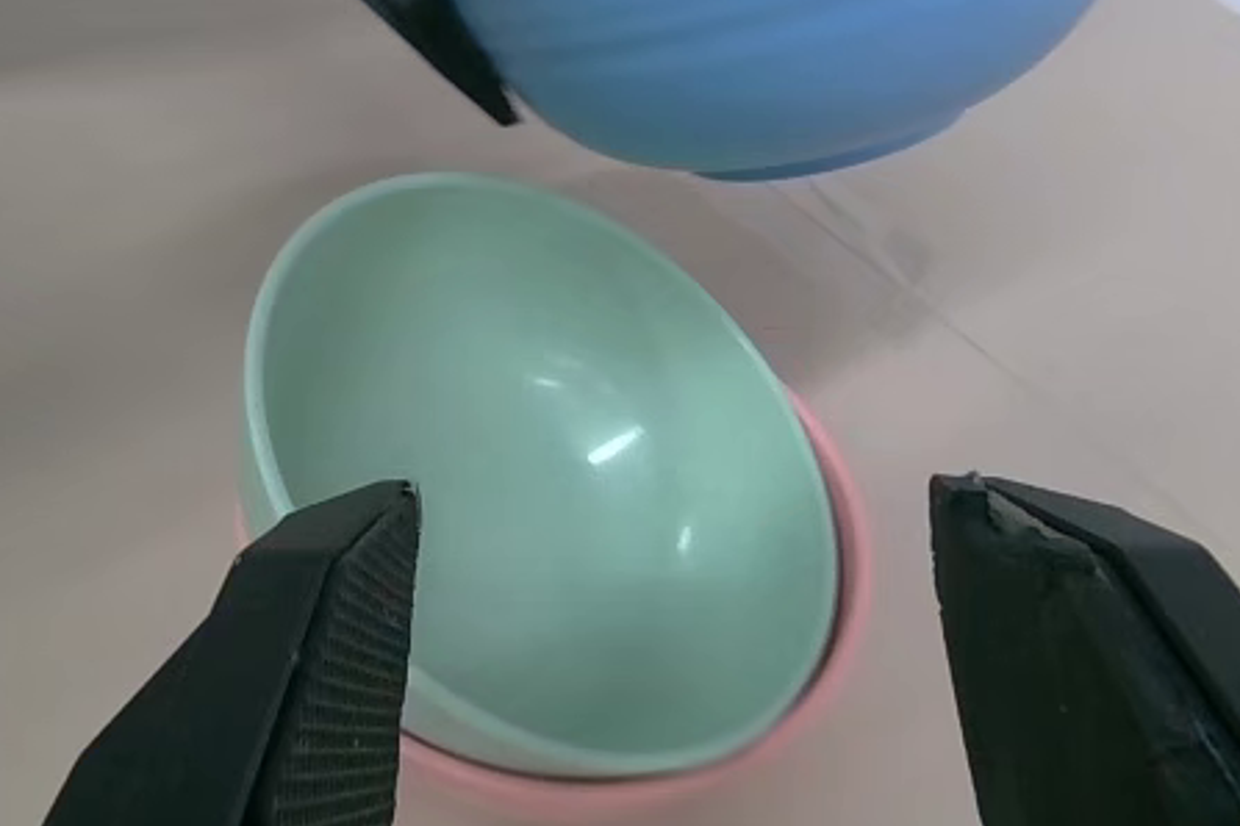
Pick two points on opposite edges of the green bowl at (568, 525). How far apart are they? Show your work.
Real size ≈ 13.5 cm
Edge pixels: (327, 208), (745, 758)
Size in the image = √((745 − 327)² + (758 − 208)²) = 691 px
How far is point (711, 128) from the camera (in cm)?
19.2
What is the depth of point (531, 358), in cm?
26.8
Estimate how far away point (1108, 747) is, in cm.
6.6
